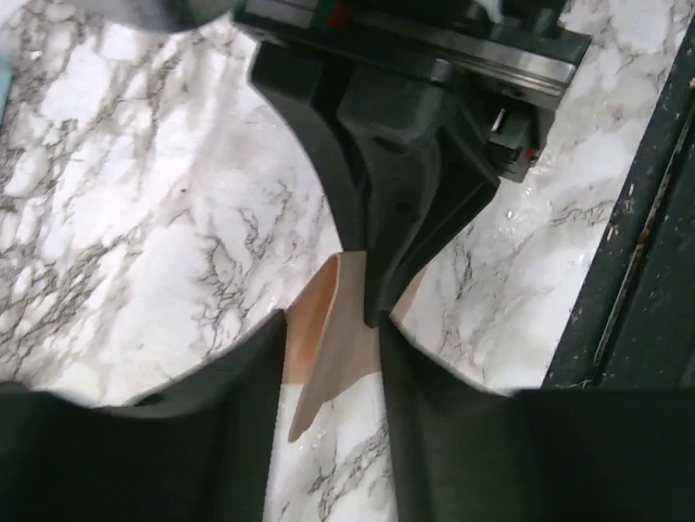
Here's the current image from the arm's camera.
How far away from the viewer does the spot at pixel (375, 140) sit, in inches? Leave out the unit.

3.8

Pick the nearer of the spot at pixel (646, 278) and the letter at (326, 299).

letter at (326, 299)

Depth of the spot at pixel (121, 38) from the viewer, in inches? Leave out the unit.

11.5

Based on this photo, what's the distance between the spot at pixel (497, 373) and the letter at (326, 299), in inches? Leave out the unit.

6.0

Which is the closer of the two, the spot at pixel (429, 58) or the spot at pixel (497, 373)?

spot at pixel (429, 58)

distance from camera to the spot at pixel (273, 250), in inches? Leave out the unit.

10.8

